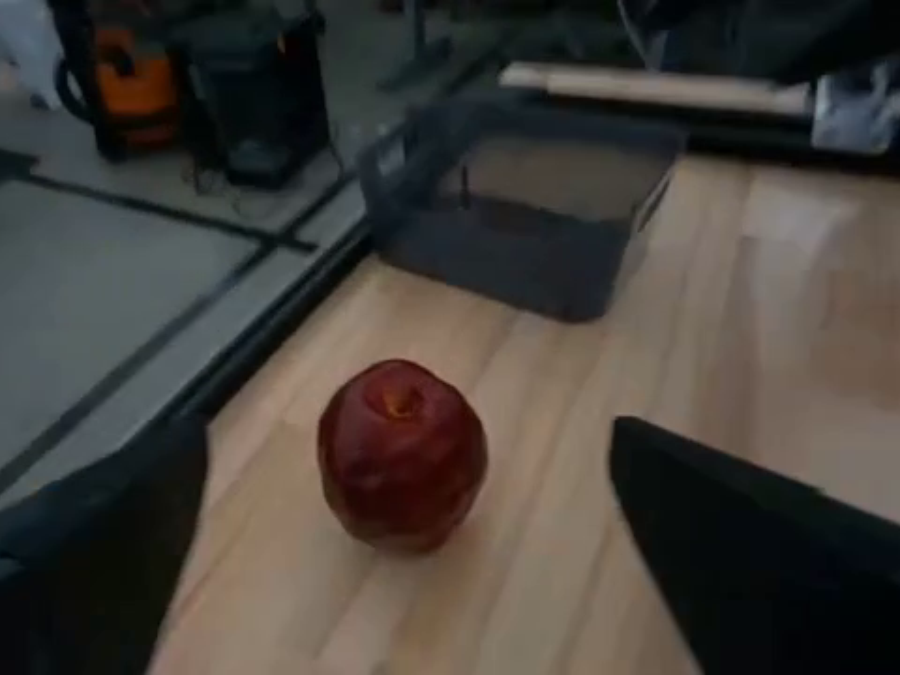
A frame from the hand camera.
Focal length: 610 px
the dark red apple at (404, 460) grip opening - 7.2 centimeters
